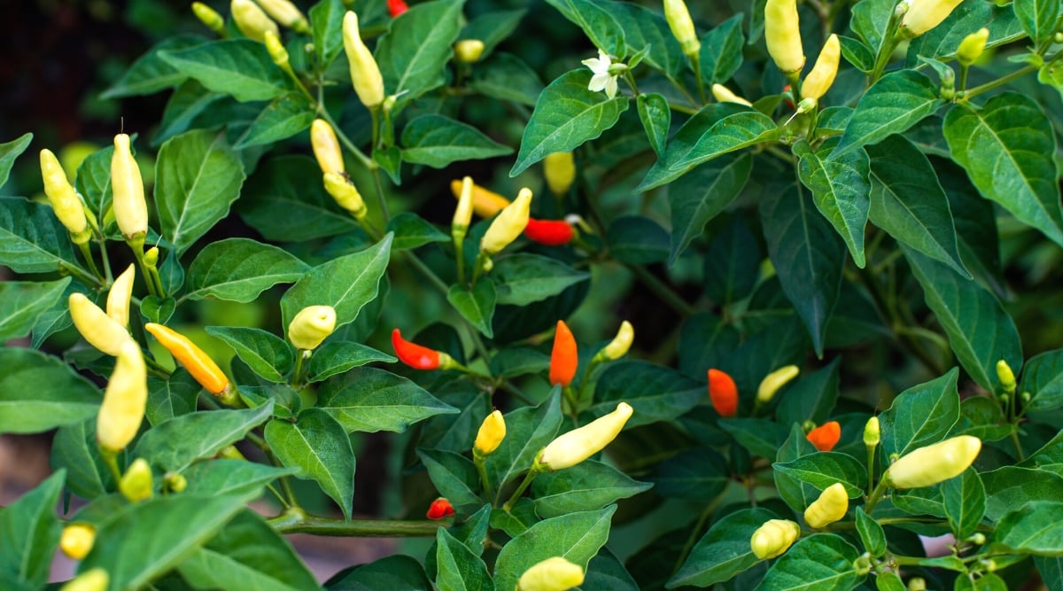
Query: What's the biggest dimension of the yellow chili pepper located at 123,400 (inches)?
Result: 1.4 inches.
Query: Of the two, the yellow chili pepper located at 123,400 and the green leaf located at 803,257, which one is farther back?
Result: The green leaf.
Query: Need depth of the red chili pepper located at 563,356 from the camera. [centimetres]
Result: 57.6 centimetres.
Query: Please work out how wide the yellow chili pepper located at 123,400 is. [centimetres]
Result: 1.3 centimetres.
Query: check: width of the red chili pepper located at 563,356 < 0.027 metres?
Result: Yes.
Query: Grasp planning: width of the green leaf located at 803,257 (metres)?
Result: 0.030 metres.
